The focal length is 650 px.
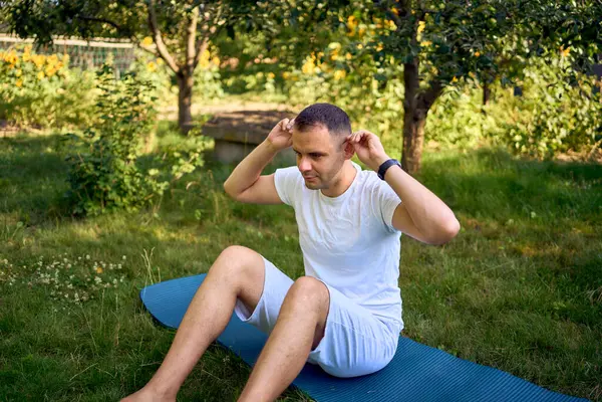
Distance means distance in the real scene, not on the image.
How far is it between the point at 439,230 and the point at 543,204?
3049 mm

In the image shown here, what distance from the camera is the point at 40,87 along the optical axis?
846 centimetres

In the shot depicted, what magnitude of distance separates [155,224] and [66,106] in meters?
3.99

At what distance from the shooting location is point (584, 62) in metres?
4.38

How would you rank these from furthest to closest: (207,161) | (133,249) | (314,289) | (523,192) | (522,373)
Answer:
(207,161) > (523,192) > (133,249) > (522,373) > (314,289)

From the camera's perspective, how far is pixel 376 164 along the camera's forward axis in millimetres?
2598

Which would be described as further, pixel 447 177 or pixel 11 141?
pixel 11 141

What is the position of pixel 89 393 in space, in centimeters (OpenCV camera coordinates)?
(-90, 82, 276)

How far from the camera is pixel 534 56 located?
5016mm

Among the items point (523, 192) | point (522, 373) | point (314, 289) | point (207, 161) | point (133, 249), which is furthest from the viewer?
point (207, 161)

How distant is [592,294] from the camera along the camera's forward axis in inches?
144

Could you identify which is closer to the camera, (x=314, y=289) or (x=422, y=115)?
(x=314, y=289)

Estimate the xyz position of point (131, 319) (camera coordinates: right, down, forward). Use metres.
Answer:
(-0.90, 0.63, 3.45)

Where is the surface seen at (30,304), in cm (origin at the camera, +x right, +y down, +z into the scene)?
(-149, 57, 357)

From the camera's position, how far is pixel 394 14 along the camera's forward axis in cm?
490

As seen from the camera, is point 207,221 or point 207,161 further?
point 207,161

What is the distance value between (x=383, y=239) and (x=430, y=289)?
132 cm

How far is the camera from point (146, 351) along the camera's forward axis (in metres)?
3.13

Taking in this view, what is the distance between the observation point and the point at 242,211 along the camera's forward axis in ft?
17.8

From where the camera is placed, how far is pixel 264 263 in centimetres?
277

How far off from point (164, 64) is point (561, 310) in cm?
763

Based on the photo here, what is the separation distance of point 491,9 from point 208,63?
6258 mm

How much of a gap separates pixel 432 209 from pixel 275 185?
3.06ft
